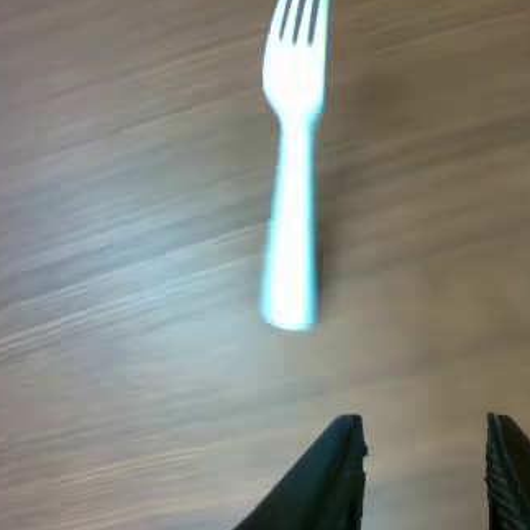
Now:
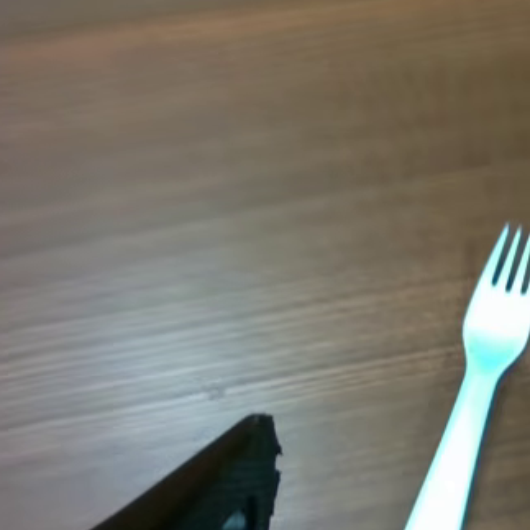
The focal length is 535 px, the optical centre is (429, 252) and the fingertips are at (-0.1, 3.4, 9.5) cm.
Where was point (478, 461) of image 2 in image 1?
[315, 198]
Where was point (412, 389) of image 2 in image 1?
[262, 115]
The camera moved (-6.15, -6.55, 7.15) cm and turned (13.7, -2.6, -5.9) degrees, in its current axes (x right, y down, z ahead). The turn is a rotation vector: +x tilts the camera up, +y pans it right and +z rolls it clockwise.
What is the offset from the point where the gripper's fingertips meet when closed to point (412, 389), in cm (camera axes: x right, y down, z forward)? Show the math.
Match in image 1: (262, 115)
Lens distortion: small
With the camera's turn undone = (262, 115) rotated by (-13.7, 2.6, 5.9) degrees = (301, 232)
Shift in y = 232 - 389 = -157 px
Pixels from centre = 232 - 252 = -20 px
Depth = (focal length * move down - pixels from centre * move ahead) / shift = (535 * (-6.55) - (-20) * 7.15) / (-157) = (-3504.25 - (-143)) / (-157) = -3361.25 / (-157) = 21.4 cm
Right of the camera = (x - centre x) * depth / focal length = (412 - 429) * 21.4 / 535 = -0.7 cm
Down from the camera = (y - centre y) * depth / focal length = (389 - 252) * 21.4 / 535 = 5.5 cm
Offset = (right, down, depth) - fingertips = (-0.7, 5.5, 21.4) - (-0.1, 3.4, 9.5) = (-0.6, 2.1, 11.9) cm
Between the fingers? no
